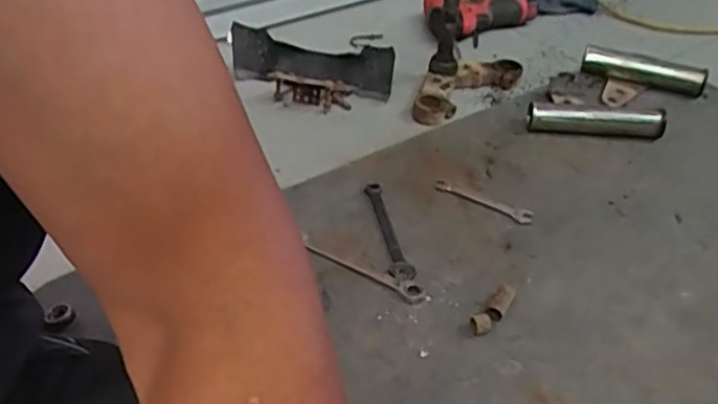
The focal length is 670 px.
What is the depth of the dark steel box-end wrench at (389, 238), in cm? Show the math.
Edges: (366, 185), (406, 280)
Actual span parallel to the image plane ≈ 11.1 cm
Span in the image = √((406 - 366)² + (280 - 185)²) = 103 px
Depth = focal length × actual span / span in the image = 670 × 11.1 / 103 = 72.2 cm
